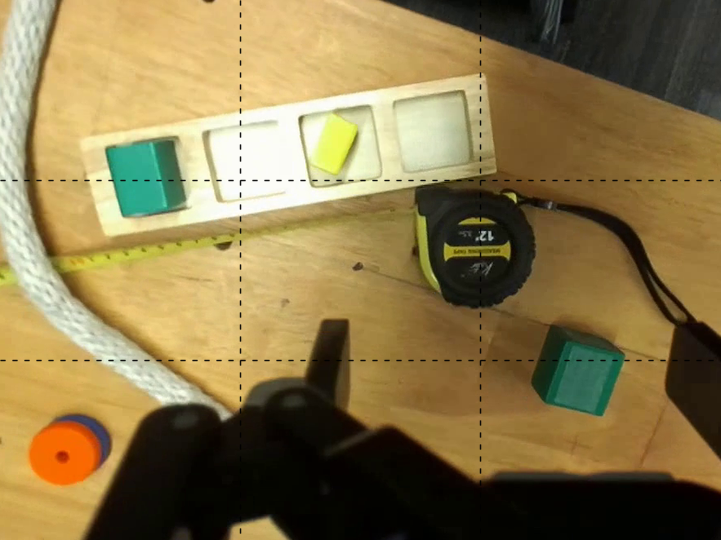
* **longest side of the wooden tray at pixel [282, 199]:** 8in
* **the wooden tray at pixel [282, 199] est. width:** 2in
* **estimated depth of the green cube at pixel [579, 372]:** 13in
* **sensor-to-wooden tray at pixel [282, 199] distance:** 13in
